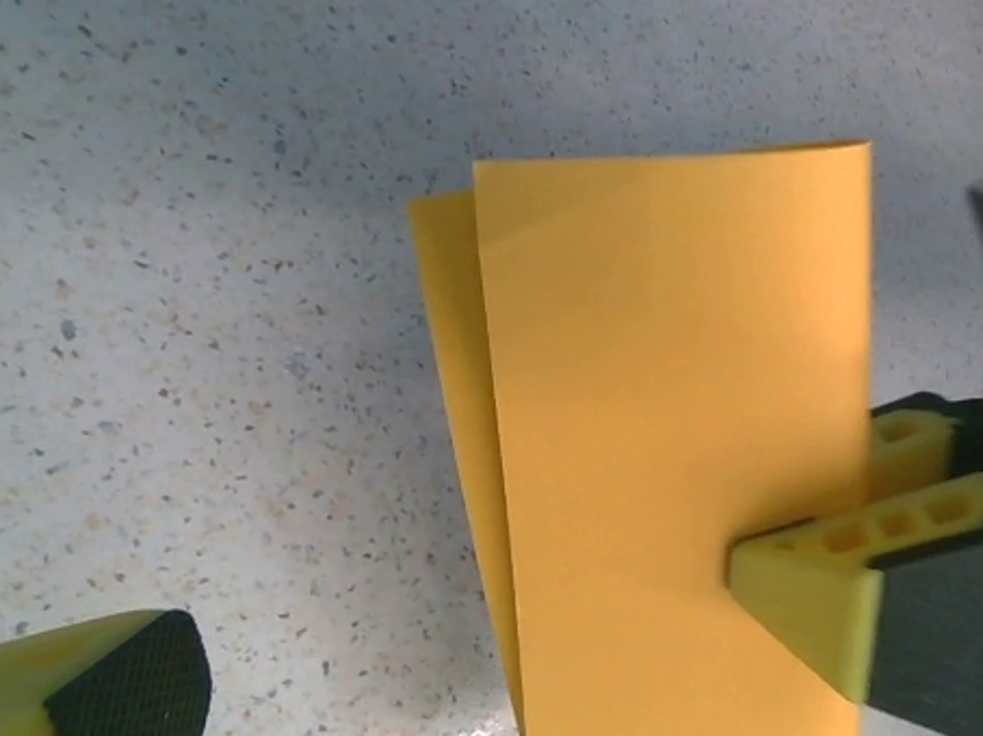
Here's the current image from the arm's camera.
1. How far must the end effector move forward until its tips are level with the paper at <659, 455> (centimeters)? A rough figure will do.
It's 9 cm.
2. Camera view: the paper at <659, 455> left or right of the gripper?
Right, as far as I can tell.
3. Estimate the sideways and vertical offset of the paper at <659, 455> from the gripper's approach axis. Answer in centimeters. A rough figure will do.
It's 1 cm right and 4 cm down.
